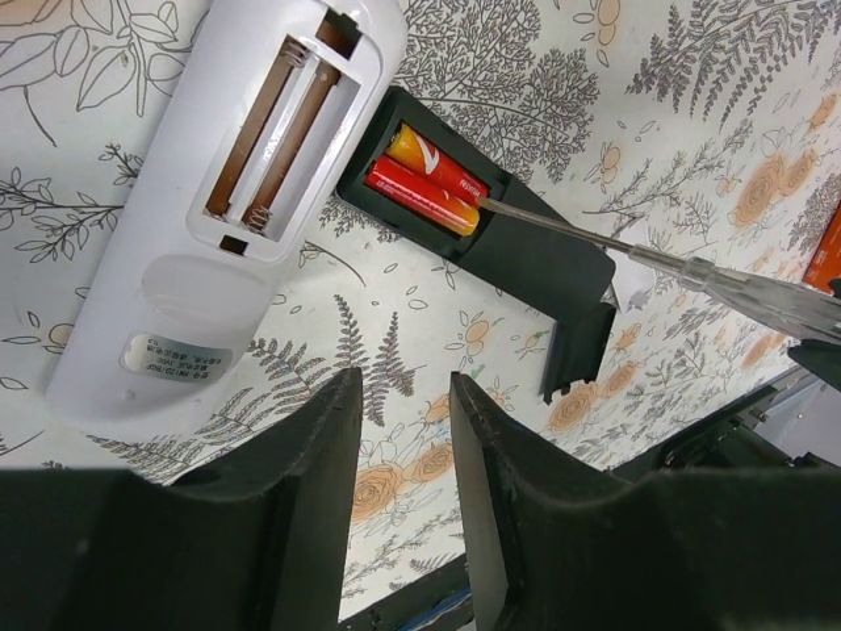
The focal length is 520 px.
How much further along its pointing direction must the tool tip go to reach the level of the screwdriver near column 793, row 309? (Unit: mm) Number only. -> 7
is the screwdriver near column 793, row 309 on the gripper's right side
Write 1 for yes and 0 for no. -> 1
